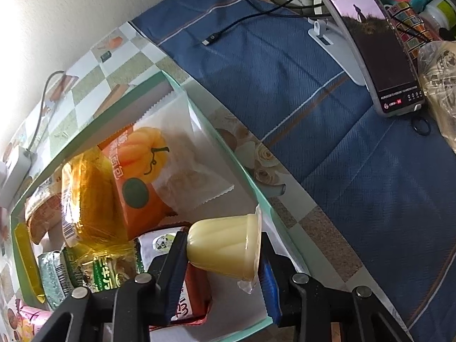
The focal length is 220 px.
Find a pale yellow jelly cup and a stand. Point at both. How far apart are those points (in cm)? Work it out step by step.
Pale yellow jelly cup: pixel (225, 245), depth ≈ 9.9 cm
Stand: pixel (338, 54), depth ≈ 18.9 cm
Gap in the image plane ≈ 21.9 cm
Depth gap = 18.9 - 9.9 = 9.0 cm
Straight-line distance = sqrt(gap in the image plane^2 + depth gap^2) = sqrt(21.9^2 + 9.0^2) = 23.7 cm
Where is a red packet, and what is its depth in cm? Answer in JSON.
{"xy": [189, 302], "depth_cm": 12.4}
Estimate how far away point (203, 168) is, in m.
0.144
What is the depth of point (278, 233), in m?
0.140
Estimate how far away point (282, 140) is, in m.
0.175
